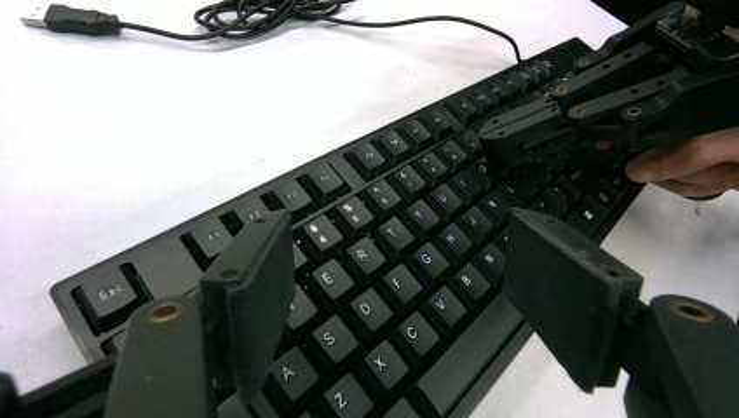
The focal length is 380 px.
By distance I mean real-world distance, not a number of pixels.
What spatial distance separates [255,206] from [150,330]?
101 millimetres

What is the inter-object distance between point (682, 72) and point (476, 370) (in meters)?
0.163

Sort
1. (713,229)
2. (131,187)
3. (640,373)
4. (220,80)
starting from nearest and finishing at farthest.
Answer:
(640,373) < (131,187) < (220,80) < (713,229)

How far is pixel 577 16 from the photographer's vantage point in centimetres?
43.7

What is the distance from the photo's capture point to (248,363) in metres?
0.072

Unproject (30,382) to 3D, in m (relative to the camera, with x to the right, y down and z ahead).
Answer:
(-0.113, 0.058, 0.125)

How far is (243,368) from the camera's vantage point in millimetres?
71

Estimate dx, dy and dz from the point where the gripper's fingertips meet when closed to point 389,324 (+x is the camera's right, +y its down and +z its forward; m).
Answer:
(-0.002, 0.039, 0.039)

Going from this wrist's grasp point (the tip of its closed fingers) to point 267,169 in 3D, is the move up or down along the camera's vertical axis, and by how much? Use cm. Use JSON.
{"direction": "up", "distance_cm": 2.8}

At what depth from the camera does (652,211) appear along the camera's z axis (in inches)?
10.61

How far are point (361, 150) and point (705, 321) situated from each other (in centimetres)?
15.3

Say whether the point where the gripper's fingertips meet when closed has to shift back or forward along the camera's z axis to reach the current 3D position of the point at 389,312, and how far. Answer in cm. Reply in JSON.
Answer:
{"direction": "forward", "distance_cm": 3.8}

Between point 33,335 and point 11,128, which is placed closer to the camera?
point 33,335

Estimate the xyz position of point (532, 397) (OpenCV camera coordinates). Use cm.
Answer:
(7.3, 8.5, 17.0)

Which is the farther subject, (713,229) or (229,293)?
(713,229)

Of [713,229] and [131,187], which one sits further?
[713,229]

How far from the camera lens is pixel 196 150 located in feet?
0.636

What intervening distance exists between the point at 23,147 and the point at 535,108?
25.2 centimetres

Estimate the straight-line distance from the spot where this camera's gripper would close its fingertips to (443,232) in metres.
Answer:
0.073

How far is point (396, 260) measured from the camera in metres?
0.170

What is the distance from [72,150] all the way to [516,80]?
27.5cm

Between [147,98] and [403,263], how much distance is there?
164mm

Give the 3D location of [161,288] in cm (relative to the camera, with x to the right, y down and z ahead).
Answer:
(-7.5, 2.8, 13.5)

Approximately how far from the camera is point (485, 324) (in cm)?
16.3

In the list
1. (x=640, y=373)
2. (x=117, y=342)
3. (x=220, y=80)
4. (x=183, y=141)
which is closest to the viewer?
(x=640, y=373)

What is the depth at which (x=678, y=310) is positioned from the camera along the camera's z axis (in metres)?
0.064

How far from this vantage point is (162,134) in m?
0.194
